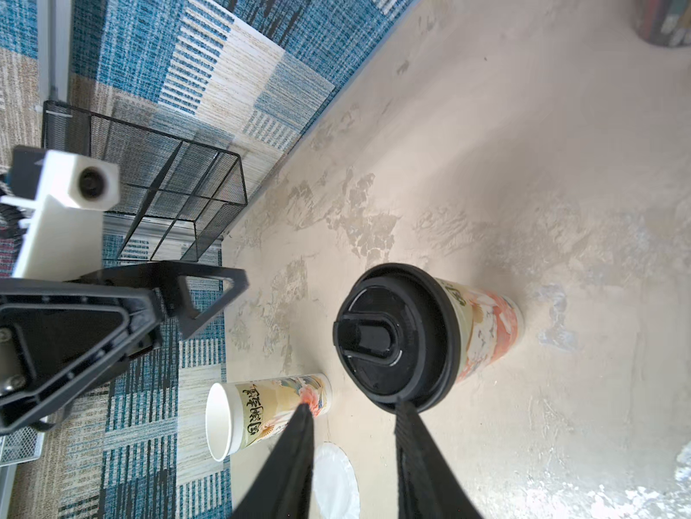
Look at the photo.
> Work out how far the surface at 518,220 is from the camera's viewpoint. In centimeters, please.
approximately 29.3 centimeters
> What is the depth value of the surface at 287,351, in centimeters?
approximately 59.8 centimeters
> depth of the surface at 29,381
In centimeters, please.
approximately 14.6 centimeters
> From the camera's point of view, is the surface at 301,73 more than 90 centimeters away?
no
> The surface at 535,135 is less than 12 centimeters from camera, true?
no
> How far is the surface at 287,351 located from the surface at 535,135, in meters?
approximately 0.526 meters
